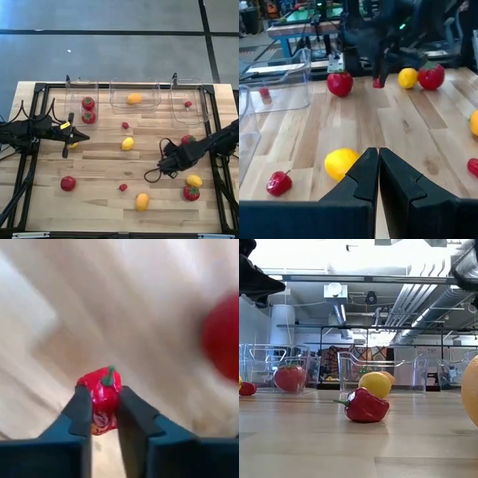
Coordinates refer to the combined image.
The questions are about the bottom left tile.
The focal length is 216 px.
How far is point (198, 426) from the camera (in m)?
0.198
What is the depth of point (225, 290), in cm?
16.5
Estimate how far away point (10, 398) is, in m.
0.154
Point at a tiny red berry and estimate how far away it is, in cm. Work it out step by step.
Pixel: (100, 388)
Endpoints: (95, 370), (112, 429)
Apparent span = √((112 - 95)² + (429 - 370)²) = 61 px
Real span ≈ 2.9 cm
Depth = focal length × real span / apparent span = 216 × 2.9 / 61 = 10.3 cm
